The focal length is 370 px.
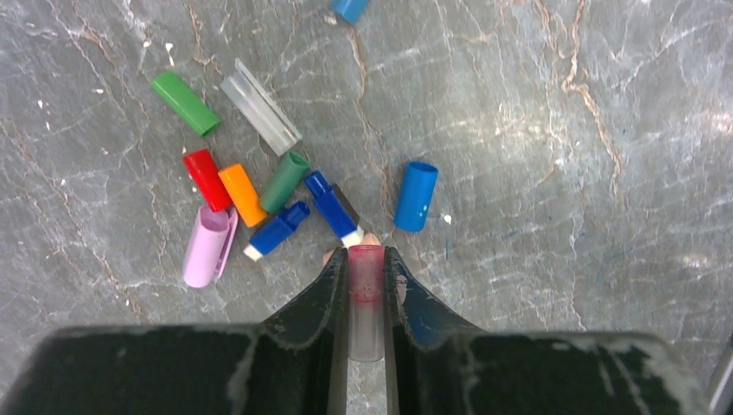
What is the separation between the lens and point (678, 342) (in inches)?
8.34

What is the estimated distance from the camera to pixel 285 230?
0.185 metres

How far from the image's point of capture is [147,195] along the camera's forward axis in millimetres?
197

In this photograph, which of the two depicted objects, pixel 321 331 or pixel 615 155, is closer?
pixel 321 331

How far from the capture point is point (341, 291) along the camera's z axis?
0.327ft

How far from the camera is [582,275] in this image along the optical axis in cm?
19.8

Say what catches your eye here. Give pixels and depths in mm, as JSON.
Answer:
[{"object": "pink cap", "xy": [365, 275], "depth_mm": 130}, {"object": "loose caps", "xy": [242, 194], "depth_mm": 183}]

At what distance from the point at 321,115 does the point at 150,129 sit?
86 mm

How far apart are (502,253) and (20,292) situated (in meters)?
0.292

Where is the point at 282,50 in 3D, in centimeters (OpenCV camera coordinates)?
(-3.9, -6.9, 16.2)

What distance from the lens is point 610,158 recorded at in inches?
6.75

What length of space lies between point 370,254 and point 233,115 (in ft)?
0.326

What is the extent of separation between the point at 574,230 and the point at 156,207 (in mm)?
218

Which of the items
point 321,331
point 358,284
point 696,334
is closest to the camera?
point 321,331

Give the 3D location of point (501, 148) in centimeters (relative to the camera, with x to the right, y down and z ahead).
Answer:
(6.0, -2.8, 17.3)

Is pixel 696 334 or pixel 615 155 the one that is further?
pixel 696 334

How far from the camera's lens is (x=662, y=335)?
21.0cm

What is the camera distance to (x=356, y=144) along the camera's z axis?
17.7 centimetres
